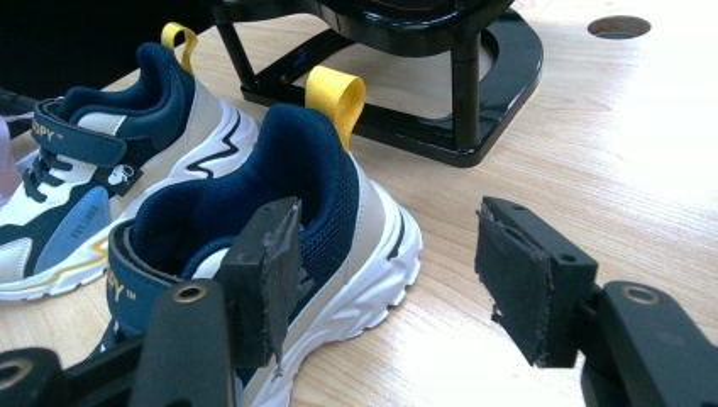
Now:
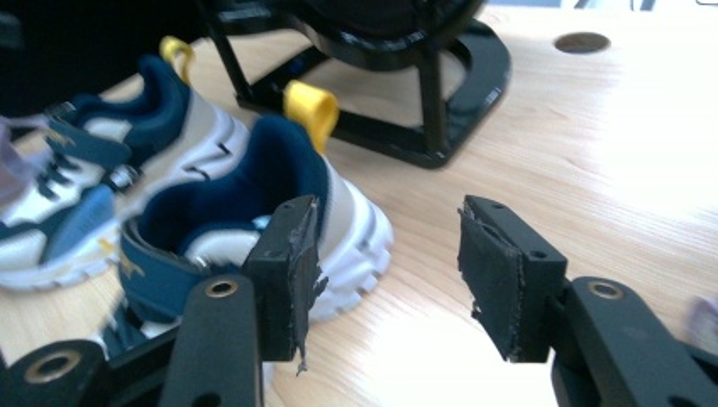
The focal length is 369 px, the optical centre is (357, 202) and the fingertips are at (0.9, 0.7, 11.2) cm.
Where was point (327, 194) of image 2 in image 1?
[355, 195]
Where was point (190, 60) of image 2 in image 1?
[194, 47]
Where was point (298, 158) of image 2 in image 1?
[321, 153]
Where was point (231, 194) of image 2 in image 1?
[239, 194]
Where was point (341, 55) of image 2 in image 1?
[362, 37]
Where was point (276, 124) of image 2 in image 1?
[295, 114]
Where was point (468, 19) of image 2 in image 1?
out of view
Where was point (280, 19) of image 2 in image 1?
[293, 1]
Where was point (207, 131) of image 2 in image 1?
[212, 125]
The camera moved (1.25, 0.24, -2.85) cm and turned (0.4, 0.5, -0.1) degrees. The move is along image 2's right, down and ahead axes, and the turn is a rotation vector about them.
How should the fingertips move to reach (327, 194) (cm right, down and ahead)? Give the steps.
In image 1: (355, 195)
Lens distortion: small
With the camera's turn undone = (355, 195) rotated by (-0.4, -0.5, 0.1) degrees = (352, 198)
Parallax in x = 352 - 327 = 25 px
Pixels from centre = 352 - 357 = -5 px
Depth = (focal length * move right - pixels from centre * move ahead) / parallax = (369 * 1.25 - (-5) * (-2.85)) / 25 = (461.25 - 14.25) / 25 = 447 / 25 = 17.9 cm
Right of the camera = (x - centre x) * depth / focal length = (327 - 357) * 17.9 / 369 = -1.5 cm
Down from the camera = (y - centre y) * depth / focal length = (194 - 202) * 17.9 / 369 = -0.4 cm
Offset = (right, down, depth) - fingertips = (-1.5, -0.4, 17.9) - (0.9, 0.7, 11.2) = (-2.4, -1.1, 6.7) cm
Between the fingers? no
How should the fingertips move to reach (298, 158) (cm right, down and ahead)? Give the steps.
In image 1: (321, 153)
Lens distortion: small
With the camera's turn undone = (321, 153) rotated by (-0.4, -0.5, 0.1) degrees = (318, 156)
Parallax in x = 318 - 298 = 20 px
Pixels from centre = 318 - 357 = -39 px
Depth = (focal length * move right - pixels from centre * move ahead) / parallax = (369 * 1.25 - (-39) * (-2.85)) / 20 = (461.25 - 111.15) / 20 = 350.1 / 20 = 17.5 cm
Right of the camera = (x - centre x) * depth / focal length = (298 - 357) * 17.5 / 369 = -2.8 cm
Down from the camera = (y - centre y) * depth / focal length = (158 - 202) * 17.5 / 369 = -2.1 cm
Offset = (right, down, depth) - fingertips = (-2.8, -2.1, 17.5) - (0.9, 0.7, 11.2) = (-3.7, -2.8, 6.3) cm
Between the fingers? no
